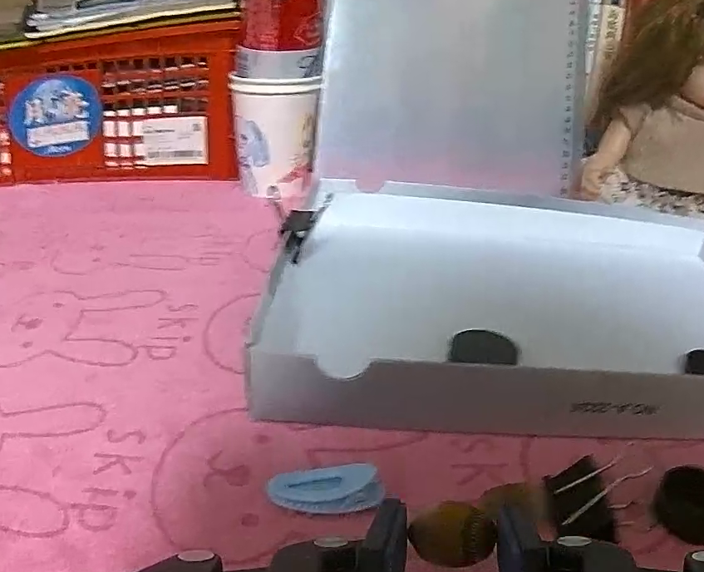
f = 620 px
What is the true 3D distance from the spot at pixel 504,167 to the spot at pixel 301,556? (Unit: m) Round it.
0.45 meters.
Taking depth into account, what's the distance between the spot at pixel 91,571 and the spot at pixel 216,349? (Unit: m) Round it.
0.14 meters.
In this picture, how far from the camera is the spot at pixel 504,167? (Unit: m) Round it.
0.50 meters.
